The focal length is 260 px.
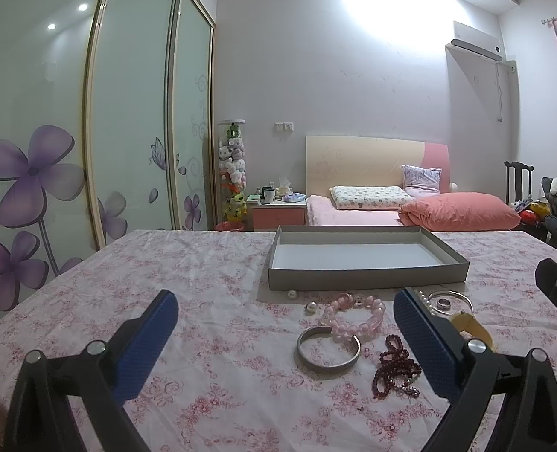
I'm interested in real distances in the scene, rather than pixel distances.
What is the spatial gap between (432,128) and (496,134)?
3.226 ft

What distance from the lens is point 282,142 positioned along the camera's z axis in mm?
2364

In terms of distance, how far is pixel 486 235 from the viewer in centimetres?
55.6

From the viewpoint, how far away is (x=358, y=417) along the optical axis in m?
0.166

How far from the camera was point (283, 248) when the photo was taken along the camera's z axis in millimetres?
532

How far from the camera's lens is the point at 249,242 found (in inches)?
22.47

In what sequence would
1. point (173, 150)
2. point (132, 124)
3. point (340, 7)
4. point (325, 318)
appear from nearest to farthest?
1. point (325, 318)
2. point (132, 124)
3. point (173, 150)
4. point (340, 7)

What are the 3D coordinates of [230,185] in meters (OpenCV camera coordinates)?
(-0.427, -0.361, 2.296)

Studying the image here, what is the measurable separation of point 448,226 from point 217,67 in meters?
2.389

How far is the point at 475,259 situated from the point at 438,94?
2.549 m

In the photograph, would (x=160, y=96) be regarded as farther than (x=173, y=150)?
No

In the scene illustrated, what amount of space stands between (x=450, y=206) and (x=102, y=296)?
1.545 metres

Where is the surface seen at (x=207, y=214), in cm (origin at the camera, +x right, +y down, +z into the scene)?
(-65.1, -10.6, 235.3)

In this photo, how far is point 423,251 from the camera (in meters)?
0.484

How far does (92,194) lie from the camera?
822mm

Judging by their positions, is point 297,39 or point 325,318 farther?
point 297,39

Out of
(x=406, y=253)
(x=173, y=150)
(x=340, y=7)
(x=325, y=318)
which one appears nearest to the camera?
(x=325, y=318)

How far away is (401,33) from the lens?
1.953 meters

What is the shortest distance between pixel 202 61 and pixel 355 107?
1489 millimetres

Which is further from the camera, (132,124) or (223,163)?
(223,163)

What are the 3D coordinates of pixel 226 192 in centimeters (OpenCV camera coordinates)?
(-47.7, -30.2, 233.8)

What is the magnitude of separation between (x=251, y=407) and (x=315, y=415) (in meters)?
0.054

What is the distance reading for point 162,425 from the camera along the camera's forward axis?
0.154 m
